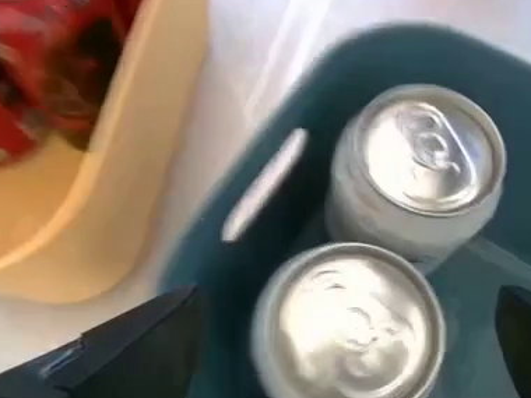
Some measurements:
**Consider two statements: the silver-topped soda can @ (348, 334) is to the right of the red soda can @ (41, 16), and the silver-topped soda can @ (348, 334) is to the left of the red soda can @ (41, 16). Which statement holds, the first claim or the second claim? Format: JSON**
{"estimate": "the first claim"}

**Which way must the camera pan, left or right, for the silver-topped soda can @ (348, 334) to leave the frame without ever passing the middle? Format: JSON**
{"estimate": "left"}

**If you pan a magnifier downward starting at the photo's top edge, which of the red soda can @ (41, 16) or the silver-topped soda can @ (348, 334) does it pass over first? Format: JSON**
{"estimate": "the red soda can"}

